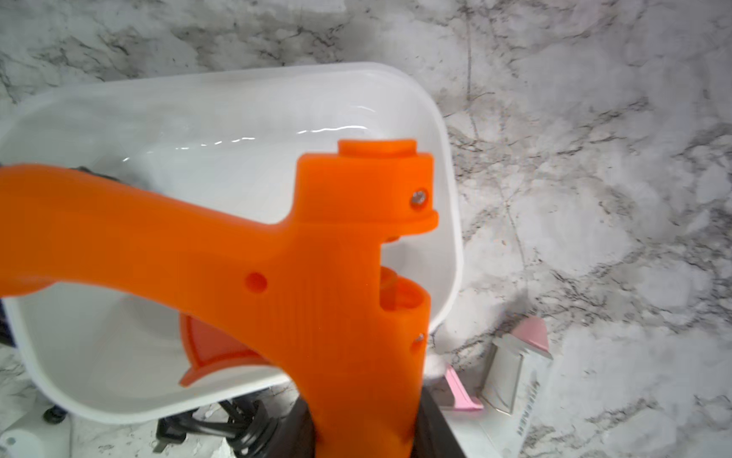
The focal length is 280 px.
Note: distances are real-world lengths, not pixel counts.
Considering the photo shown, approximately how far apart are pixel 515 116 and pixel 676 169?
0.202m

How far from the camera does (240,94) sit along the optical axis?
0.177 meters

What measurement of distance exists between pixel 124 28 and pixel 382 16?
0.594 feet

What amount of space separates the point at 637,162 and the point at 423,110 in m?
0.265

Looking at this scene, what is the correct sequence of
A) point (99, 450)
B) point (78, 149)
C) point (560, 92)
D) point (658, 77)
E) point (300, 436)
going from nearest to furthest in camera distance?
1. point (300, 436)
2. point (78, 149)
3. point (99, 450)
4. point (560, 92)
5. point (658, 77)

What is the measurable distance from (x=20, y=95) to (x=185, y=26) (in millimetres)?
109

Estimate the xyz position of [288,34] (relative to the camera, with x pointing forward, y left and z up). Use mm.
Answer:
(213, 57, 134)

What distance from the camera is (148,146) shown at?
192 millimetres

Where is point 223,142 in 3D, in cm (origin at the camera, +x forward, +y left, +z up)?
(20.2, 10.2, 5.8)

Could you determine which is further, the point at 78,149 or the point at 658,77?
the point at 658,77

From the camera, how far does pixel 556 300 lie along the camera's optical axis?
0.281 metres

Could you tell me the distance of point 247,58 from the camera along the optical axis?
0.207 metres

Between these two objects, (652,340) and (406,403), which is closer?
(406,403)

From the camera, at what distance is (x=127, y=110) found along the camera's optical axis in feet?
0.543

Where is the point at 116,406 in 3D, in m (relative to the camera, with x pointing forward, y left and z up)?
(0.142, 0.130, -0.087)

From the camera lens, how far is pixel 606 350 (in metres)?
0.298

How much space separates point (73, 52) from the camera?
0.183 meters

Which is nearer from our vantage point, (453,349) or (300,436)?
(300,436)

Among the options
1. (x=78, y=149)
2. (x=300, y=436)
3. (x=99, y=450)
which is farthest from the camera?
(x=99, y=450)

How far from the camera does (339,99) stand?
201 mm

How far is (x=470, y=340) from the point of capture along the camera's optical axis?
260mm

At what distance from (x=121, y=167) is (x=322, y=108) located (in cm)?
14.2

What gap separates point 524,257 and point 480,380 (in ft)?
0.379
